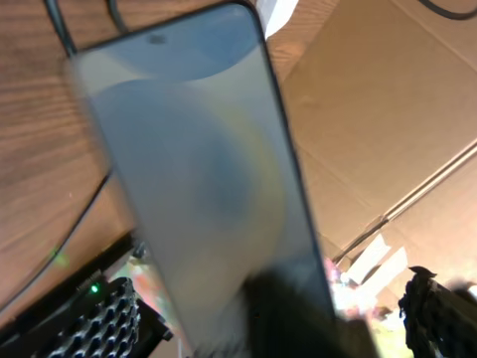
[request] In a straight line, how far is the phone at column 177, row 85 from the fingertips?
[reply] approximately 0.079 metres
